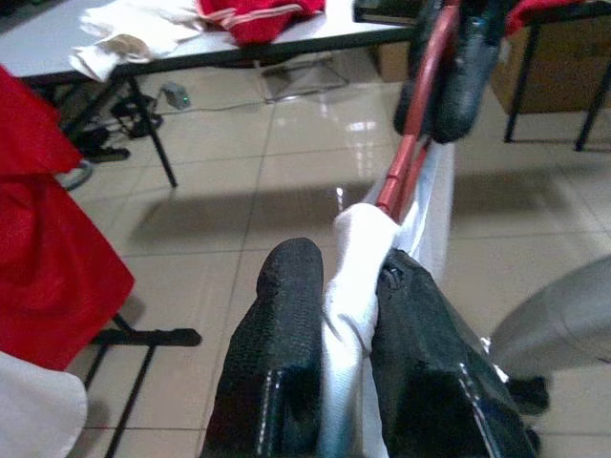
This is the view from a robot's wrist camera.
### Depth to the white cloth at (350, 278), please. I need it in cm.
7.9 centimeters from the camera.

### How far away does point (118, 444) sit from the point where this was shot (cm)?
I'd say 87.5 centimeters.

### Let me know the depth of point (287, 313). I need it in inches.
2.5 inches from the camera.

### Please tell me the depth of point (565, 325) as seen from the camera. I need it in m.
It's 0.409 meters away.

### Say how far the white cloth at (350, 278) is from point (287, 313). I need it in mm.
Somewhere around 19 millimeters.

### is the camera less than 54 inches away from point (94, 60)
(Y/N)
Y.

